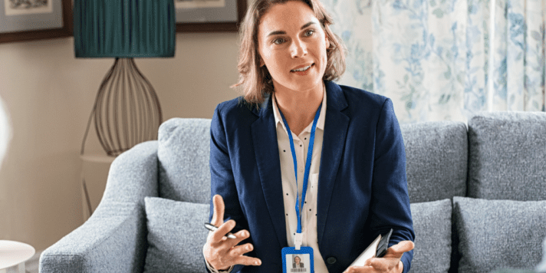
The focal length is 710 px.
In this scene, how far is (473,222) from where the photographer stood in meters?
2.24

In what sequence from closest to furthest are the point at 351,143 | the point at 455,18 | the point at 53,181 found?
the point at 351,143
the point at 455,18
the point at 53,181

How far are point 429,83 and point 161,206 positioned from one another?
1388 mm

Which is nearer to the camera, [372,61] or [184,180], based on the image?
[184,180]

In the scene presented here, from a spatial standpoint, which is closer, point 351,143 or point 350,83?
point 351,143

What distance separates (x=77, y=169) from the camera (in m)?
3.92

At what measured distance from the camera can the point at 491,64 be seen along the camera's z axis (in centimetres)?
305

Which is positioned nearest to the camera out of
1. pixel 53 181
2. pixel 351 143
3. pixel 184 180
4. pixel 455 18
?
pixel 351 143

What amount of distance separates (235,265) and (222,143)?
362mm

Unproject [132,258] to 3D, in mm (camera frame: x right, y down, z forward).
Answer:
(-467, 406, 2348)

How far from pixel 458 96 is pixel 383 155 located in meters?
1.28

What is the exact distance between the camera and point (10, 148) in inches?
135

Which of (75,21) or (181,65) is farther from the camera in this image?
(181,65)

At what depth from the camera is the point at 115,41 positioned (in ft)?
10.8

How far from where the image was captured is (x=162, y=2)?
11.0 ft

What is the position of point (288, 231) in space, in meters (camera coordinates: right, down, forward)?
(0.04, 0.26, 1.98)

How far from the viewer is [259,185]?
200 centimetres

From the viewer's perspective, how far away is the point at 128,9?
3.28 metres

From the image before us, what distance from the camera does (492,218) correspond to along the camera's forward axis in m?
2.21

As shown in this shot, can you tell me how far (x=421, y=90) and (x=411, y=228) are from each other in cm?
134

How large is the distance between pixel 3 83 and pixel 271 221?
1.97 m

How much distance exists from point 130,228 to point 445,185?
1.05 m

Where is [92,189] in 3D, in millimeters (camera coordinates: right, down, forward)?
(-912, 269, 3567)
